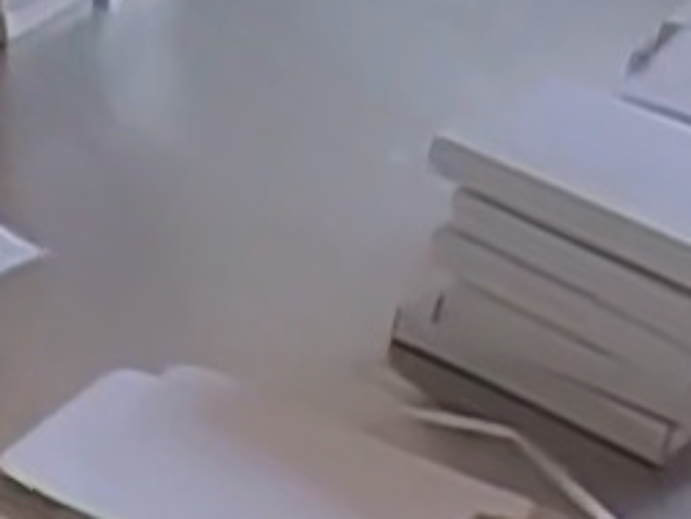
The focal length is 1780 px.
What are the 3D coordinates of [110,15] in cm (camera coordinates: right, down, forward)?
(-14.5, -15.2, 110.0)

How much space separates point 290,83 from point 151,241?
0.526 feet

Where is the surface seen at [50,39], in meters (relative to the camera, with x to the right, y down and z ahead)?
(-0.184, -0.138, 1.103)

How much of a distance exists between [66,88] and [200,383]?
1.560ft

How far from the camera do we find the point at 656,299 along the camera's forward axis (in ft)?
2.288

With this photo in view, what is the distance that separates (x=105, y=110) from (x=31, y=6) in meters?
0.165

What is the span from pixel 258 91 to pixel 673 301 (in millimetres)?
530

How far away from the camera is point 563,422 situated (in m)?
0.745

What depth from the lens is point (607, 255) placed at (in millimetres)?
714

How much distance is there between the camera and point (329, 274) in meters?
1.252

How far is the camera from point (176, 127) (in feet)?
3.888

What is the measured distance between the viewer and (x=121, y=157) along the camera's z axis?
118.0 centimetres

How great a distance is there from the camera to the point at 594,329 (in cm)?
71.8

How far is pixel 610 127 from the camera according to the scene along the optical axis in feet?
2.541

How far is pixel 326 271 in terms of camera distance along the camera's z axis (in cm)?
125.0

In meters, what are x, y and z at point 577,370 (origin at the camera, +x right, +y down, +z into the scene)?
(0.092, 0.044, 0.728)

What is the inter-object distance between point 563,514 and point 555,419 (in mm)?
96

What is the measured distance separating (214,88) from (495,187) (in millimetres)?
478
